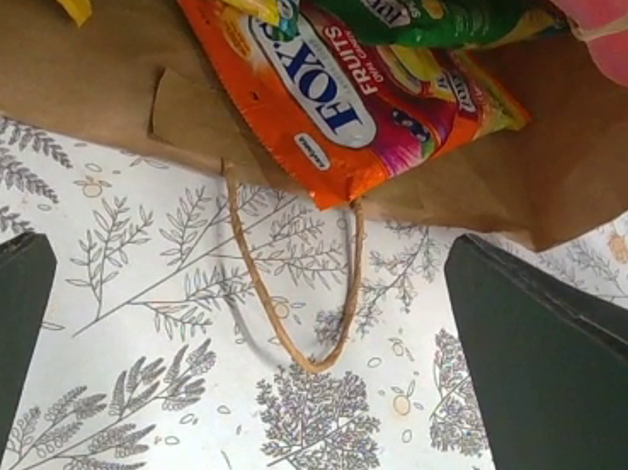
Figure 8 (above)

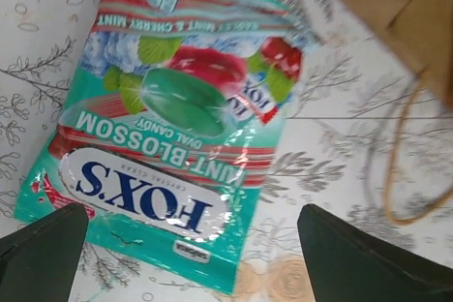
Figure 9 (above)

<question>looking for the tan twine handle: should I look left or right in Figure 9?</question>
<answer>right</answer>
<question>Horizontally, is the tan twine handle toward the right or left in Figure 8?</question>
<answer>right</answer>
